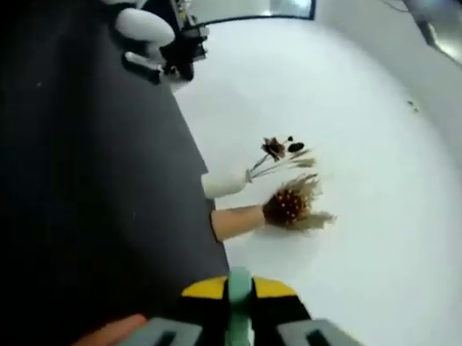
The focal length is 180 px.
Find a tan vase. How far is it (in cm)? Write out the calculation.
Pixel: (230, 222)
Opposite edges: (235, 207), (241, 233)
Size in the image = √((241 - 235)² + (233 - 207)²) = 27 px
Actual size ≈ 7.2 cm
Depth = focal length × actual size / size in the image = 180 × 7.2 / 27 = 48.0 cm
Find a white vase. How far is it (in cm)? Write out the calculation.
Pixel: (219, 184)
Opposite edges: (223, 173), (229, 194)
Size in the image = √((229 - 223)² + (194 - 173)²) = 22 px
Actual size ≈ 6.0 cm
Depth = focal length × actual size / size in the image = 180 × 6.0 / 22 = 49.1 cm
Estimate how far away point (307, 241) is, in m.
0.572
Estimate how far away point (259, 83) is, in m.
0.869
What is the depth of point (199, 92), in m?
0.876
